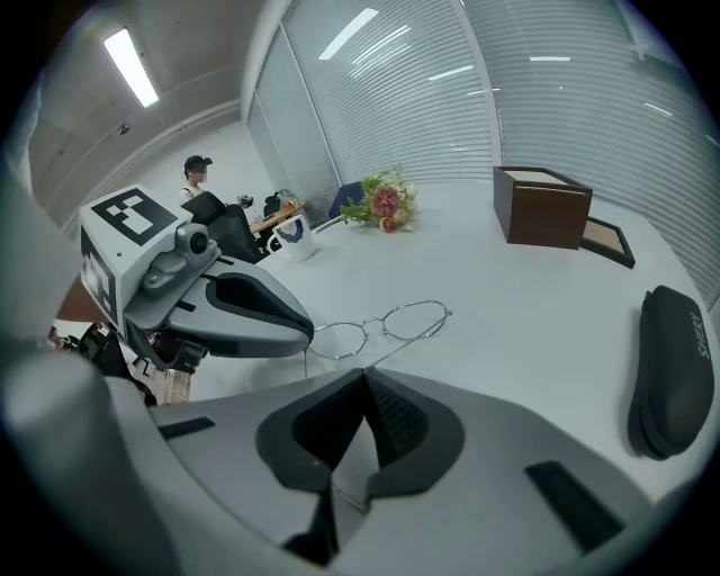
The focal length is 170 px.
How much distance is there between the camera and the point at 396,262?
0.872ft

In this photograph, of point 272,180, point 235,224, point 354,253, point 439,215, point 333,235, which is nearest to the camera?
point 354,253

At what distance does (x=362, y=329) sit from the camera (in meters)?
0.185

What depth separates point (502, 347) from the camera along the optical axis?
11.8 centimetres

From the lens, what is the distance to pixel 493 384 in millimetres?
100

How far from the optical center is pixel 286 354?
120mm

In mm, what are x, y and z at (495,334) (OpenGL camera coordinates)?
(119, -44, -129)

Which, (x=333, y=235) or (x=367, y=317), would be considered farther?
(x=333, y=235)

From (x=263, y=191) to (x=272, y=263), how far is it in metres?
3.040

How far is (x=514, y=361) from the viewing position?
104 millimetres

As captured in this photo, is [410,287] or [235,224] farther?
[235,224]

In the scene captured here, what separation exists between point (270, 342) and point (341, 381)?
0.185ft

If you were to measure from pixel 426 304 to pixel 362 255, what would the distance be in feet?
0.567

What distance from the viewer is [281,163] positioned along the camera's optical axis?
1777 millimetres

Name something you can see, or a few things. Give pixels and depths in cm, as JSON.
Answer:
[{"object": "lenses", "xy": [411, 321], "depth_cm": 17.3}]

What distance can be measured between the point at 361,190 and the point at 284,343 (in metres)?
1.119

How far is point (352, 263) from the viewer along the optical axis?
0.307 meters

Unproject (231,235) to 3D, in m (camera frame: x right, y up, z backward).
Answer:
(-0.774, 0.293, -0.819)
